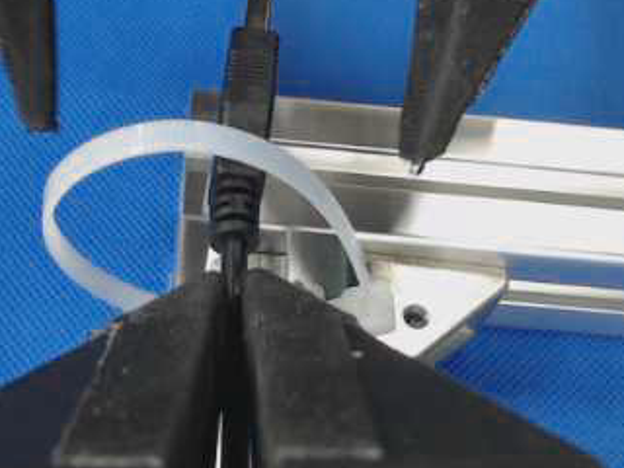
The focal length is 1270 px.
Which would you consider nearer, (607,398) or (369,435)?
(369,435)

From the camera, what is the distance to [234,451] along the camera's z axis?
13.0cm

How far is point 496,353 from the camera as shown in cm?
24.3

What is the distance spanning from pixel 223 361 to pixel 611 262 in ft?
0.336

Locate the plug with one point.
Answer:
(244, 90)

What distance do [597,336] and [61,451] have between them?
172 mm

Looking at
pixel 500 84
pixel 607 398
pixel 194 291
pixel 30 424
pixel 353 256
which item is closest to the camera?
pixel 30 424

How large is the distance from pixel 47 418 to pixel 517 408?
152 mm

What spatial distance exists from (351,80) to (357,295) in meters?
0.083

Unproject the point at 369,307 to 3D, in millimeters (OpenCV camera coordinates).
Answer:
(9, 11, 199)

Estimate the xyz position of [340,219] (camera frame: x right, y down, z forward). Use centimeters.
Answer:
(0.4, -0.2, 17.3)

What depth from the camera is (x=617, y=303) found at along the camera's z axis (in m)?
0.237

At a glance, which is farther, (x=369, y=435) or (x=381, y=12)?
(x=381, y=12)

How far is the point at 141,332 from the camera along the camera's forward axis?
0.400 feet

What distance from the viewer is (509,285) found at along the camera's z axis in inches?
9.19

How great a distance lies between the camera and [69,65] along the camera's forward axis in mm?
261

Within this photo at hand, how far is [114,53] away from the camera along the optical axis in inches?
10.42

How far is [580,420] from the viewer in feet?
0.784
